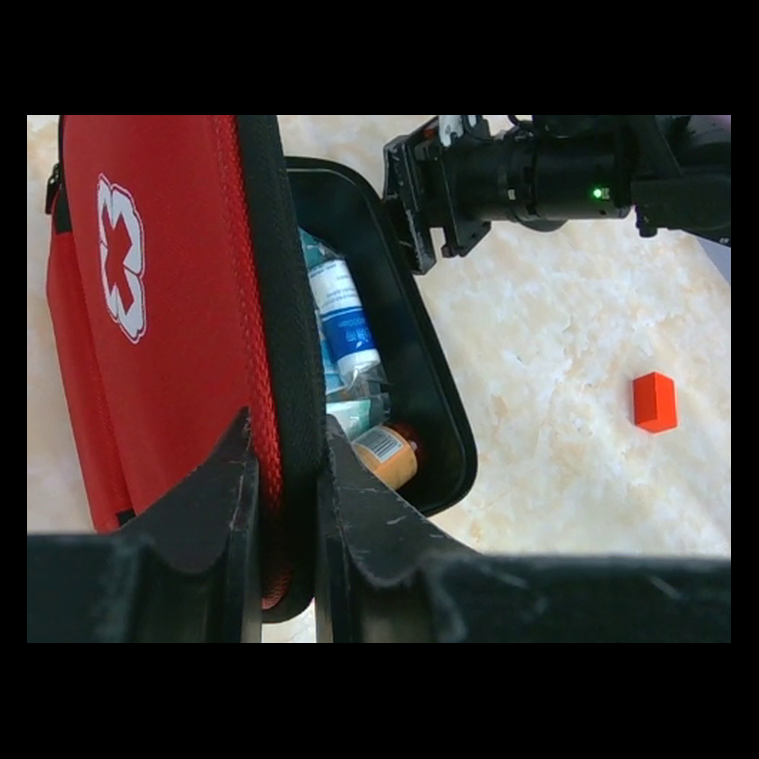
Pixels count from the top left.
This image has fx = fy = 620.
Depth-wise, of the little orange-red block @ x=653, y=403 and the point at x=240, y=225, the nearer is the point at x=240, y=225.
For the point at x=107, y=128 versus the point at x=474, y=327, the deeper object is the point at x=474, y=327.
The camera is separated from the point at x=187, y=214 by thirteen centimetres.
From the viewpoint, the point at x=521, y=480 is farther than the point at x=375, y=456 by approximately thirteen centimetres.
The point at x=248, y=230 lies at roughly twelve centimetres from the camera.
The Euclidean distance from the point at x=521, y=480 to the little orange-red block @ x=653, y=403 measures eighteen centimetres.
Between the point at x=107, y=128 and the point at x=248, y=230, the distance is eight centimetres.
